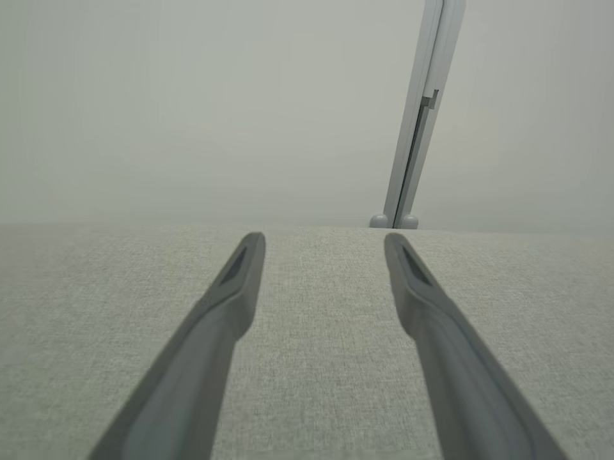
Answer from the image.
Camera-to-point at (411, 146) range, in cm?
~62.9 centimetres
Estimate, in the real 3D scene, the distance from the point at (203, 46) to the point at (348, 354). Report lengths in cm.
~53.9 centimetres
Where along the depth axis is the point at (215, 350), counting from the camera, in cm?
~7.1 centimetres
